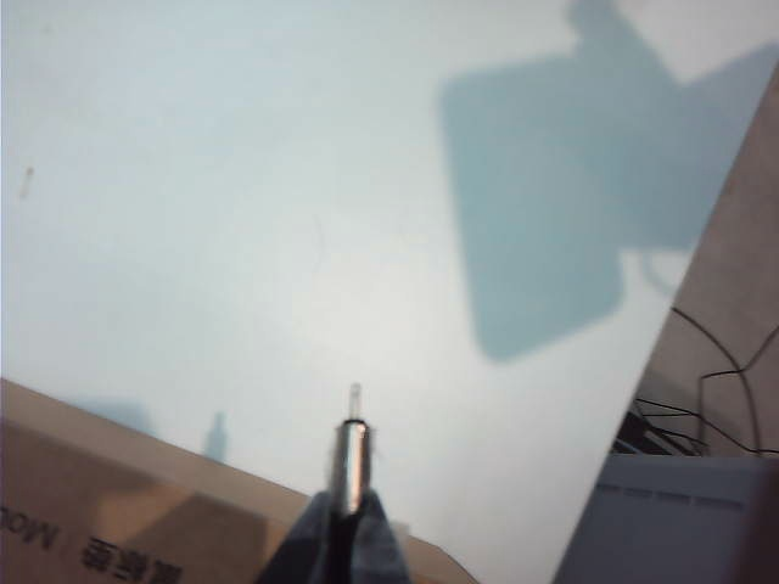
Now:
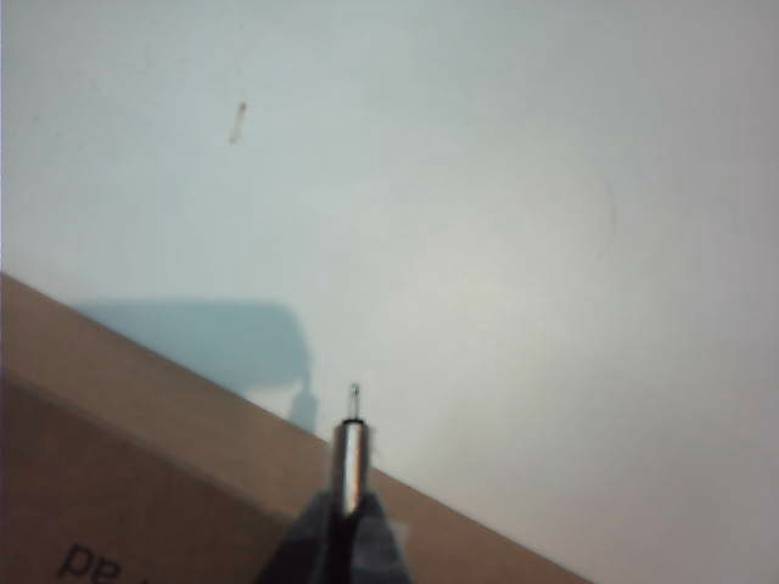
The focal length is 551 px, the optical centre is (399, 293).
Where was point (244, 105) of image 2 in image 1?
[31, 169]
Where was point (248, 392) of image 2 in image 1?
[38, 383]
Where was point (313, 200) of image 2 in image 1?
[89, 236]
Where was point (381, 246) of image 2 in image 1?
[146, 268]
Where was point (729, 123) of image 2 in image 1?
[395, 179]
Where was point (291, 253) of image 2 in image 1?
[72, 276]
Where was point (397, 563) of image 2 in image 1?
on the gripper
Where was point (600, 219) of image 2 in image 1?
[310, 244]
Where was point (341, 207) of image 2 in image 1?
[112, 241]
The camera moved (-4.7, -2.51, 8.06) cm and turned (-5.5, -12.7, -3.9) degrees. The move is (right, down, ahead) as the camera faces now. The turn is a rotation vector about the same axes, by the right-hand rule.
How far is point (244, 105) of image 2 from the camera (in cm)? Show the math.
In image 1: (31, 169)
Lens distortion: small
With the camera's turn undone = (31, 169) rotated by (5.5, 12.7, 3.9) degrees = (190, 110)
Shift in x = 190 - 244 = -54 px
Pixels from centre = 190 - 399 = -209 px
Depth = (focal length · move right - pixels from centre · move ahead) / shift = (551 · (-4.7) - (-209) · 8.06) / (-54) = (-2589.7 - (-1684.54)) / (-54) = -905.16 / (-54) = 16.8 cm
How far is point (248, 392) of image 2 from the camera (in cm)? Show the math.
In image 1: (38, 383)
Lens distortion: small
With the camera's turn undone = (38, 383) rotated by (5.5, 12.7, 3.9) degrees = (192, 305)
Shift in y = 305 - 392 = -87 px
Pixels from centre = 305 - 293 = 12 px
Depth = (focal length · move down - pixels from centre · move ahead) / shift = (551 · (-2.51) - 12 · 8.06) / (-87) = (-1383.01 - 96.72) / (-87) = -1479.73 / (-87) = 17.0 cm
